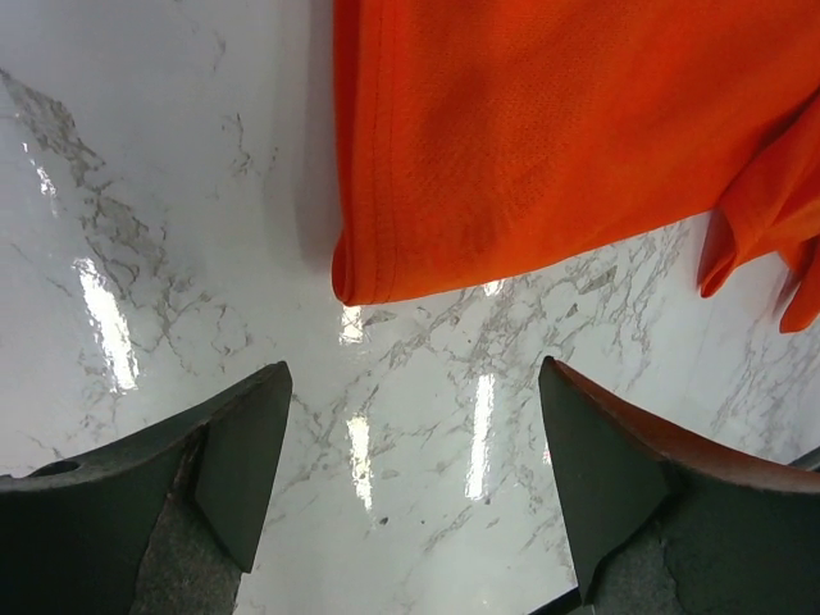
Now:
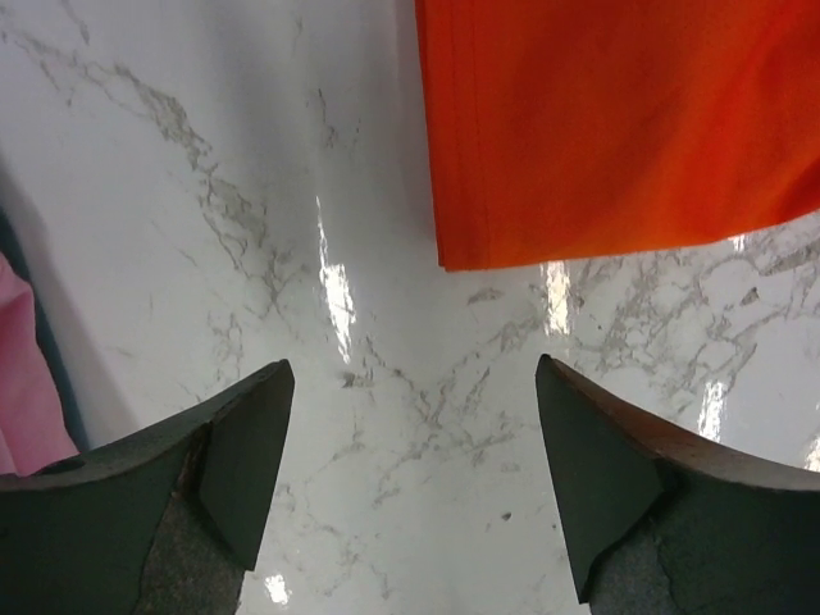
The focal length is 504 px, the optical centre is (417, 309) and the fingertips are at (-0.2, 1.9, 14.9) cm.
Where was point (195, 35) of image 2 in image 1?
[96, 36]
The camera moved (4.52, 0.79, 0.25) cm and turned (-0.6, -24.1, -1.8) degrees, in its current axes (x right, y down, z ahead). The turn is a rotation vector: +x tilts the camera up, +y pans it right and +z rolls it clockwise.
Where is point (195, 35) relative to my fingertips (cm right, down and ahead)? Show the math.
Same point in image 1: (96, 36)
Lens distortion: small
With the camera's turn undone = (96, 36) rotated by (0.6, 24.1, 1.8) degrees = (349, 64)
Shift in x = 349 - 195 = 154 px
Pixels from centre = 349 - 417 = -68 px
Depth = (focal length * move right - pixels from centre * move ahead) / shift = (504 * 4.52 - (-68) * 0.25) / 154 = (2278.08 - (-17)) / 154 = 2295.08 / 154 = 14.9 cm
Right of the camera ~ -6.7 cm
Down from the camera ~ -8.2 cm
From the fingertips = (right, down, depth) - fingertips = (-6.7, -8.2, 14.9) - (-0.2, 1.9, 14.9) = (-6.5, -10.1, 0.0) cm
Would the fingertips close on that exact spot? no
